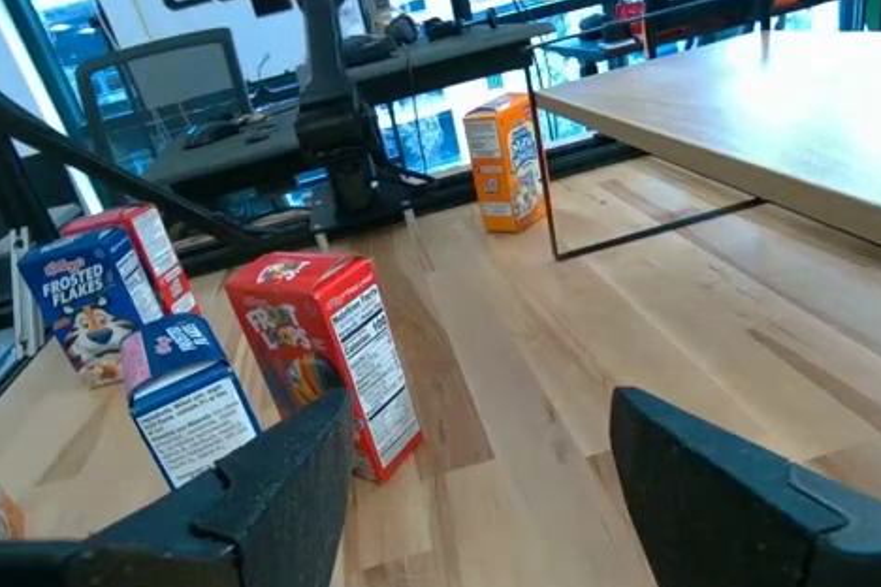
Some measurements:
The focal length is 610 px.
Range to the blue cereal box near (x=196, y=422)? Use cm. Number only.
23.7
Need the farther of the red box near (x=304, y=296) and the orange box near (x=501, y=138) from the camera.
orange box
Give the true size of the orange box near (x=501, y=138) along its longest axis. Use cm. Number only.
12.8
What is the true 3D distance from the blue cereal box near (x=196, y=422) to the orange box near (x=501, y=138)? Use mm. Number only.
431
